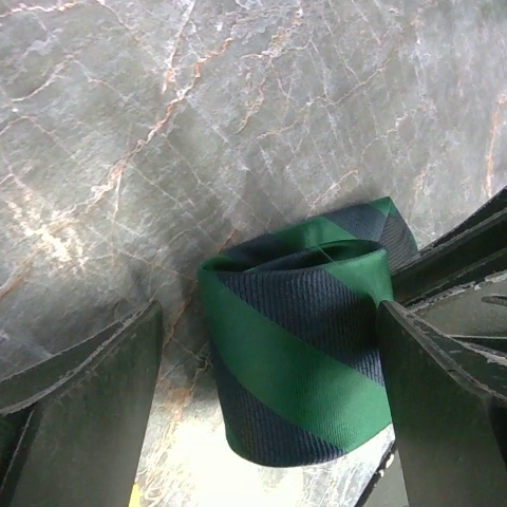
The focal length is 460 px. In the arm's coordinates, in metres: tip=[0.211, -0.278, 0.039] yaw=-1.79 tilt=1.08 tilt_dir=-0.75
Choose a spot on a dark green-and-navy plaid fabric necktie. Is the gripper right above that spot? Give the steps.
Dark green-and-navy plaid fabric necktie: pixel (295, 285)
Going straight down, the gripper lands at: (269, 311)
Gap right in the image ≈ -0.007 m, after correcting for the viewing angle (in raw pixels, the point is right of the landing spot)
Gap up in the image ≈ 0.011 m
Image right, in the arm's axes = (cos(yaw), sin(yaw)) = (cos(-1.79), sin(-1.79)) = (-0.217, -0.976)
Image up, in the arm's axes = (-sin(yaw), cos(yaw)) = (0.976, -0.217)
Move = gap right * image right + gap up * image up = -0.007 * (-0.217, -0.976) + 0.011 * (0.976, -0.217) = (0.012, 0.004) m
Goal = tip + move = (0.211, -0.278) + (0.012, 0.004) = (0.223, -0.274) m
Distance to move = sqrt(0.012^2 + 0.004^2) = 0.013 m
Lined up (within 0.02 m)? 0.013 < 0.02, so yes
